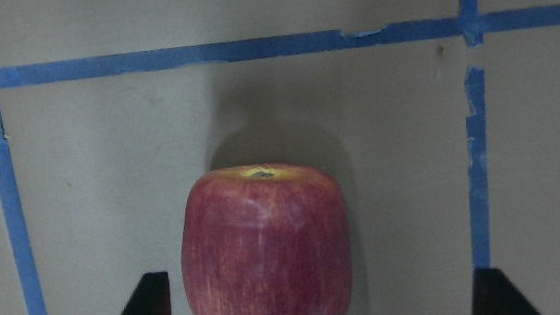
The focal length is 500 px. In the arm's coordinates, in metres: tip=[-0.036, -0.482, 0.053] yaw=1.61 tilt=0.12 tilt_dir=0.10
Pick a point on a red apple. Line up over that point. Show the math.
Red apple: pixel (266, 245)
Where the gripper would land: (312, 242)
Gap right in the picture ≈ -0.017 m
Gap up in the picture ≈ 0.002 m
Picture right, in the arm's axes = (cos(yaw), sin(yaw)) = (cos(1.61), sin(1.61)) = (-0.039, 0.999)
Picture up, in the arm's axes = (-sin(yaw), cos(yaw)) = (-0.999, -0.039)
Move = gap right × picture right + gap up × picture up = -0.017 × (-0.039, 0.999) + 0.002 × (-0.999, -0.039) = (-0.001, -0.017) m
Target = tip + move = (-0.036, -0.482) + (-0.001, -0.017) = (-0.037, -0.499) m
Distance to move = √((-0.001)² + (-0.017)²) = 0.017 m
Lined up to begin with (within 0.02 m)? 0.017 < 0.02, so yes
